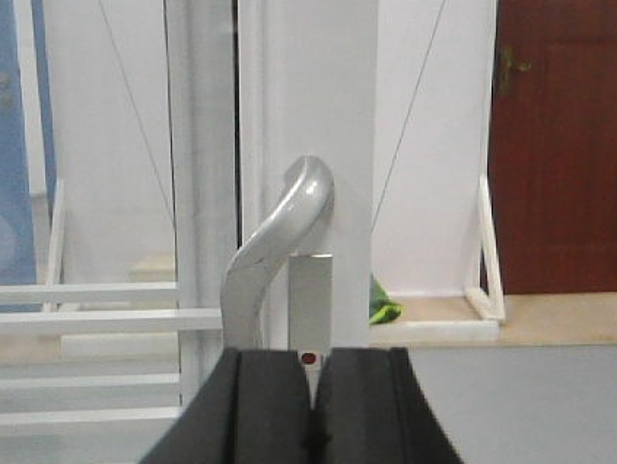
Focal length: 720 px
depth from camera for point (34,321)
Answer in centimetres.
45.0
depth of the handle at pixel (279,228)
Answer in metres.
0.392
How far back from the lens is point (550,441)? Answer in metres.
2.116
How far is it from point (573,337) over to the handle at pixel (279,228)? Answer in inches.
105.1
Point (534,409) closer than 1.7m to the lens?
No
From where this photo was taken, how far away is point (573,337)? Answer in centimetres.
281.3
